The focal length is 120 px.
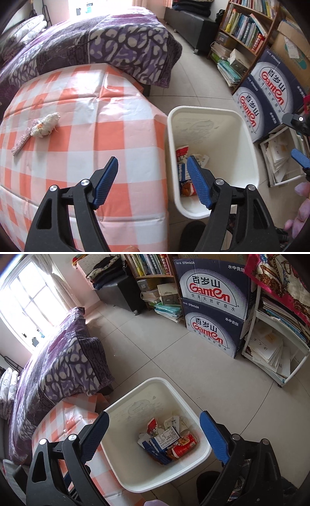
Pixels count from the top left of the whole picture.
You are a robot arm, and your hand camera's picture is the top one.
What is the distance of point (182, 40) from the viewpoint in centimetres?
109.4

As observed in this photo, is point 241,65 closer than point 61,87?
No

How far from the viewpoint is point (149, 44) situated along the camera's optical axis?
12.26 inches

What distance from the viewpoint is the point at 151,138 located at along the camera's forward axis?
0.678 ft

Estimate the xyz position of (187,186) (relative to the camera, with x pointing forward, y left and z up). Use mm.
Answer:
(352, -115, -192)

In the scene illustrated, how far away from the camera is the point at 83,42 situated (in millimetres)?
276

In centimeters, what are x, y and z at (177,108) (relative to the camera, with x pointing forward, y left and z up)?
(24.1, -5.2, 4.2)

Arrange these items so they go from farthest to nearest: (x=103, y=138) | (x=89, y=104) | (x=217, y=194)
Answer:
(x=89, y=104), (x=103, y=138), (x=217, y=194)

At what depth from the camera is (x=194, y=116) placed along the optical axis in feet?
0.873

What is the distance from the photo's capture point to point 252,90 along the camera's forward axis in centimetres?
50.0

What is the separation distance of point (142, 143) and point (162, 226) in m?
0.145

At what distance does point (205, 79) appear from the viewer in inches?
29.26

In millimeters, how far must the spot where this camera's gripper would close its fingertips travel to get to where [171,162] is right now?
73

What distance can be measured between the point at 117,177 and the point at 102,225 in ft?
0.291

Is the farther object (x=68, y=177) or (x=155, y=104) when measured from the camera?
(x=155, y=104)

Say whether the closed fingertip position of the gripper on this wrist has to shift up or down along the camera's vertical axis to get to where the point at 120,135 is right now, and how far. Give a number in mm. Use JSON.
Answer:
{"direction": "up", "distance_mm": 22}

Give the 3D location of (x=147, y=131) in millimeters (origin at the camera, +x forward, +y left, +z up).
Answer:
(212, 10, -6)

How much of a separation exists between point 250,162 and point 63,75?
1.911ft

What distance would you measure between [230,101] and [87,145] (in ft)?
2.753

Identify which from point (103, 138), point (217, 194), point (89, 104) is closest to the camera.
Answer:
point (217, 194)

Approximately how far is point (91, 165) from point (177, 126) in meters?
0.219

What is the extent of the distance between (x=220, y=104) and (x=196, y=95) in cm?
16.7

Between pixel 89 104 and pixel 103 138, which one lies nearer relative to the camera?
pixel 103 138

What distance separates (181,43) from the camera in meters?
1.035

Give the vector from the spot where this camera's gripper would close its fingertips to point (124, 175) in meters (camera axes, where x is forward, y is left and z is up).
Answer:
(0.042, 0.044, -0.039)

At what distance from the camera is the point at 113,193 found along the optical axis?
157mm

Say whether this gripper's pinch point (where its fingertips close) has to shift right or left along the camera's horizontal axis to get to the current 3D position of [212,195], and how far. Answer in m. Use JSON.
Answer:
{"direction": "right", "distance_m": 0.039}
